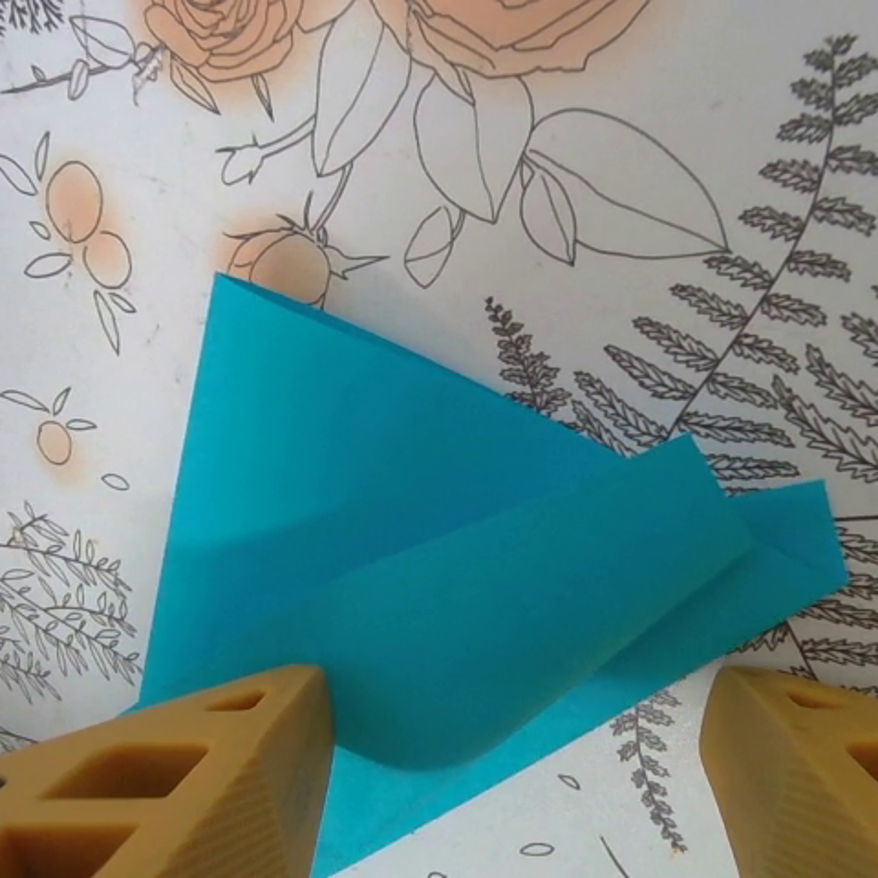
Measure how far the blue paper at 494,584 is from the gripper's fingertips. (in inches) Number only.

0.8

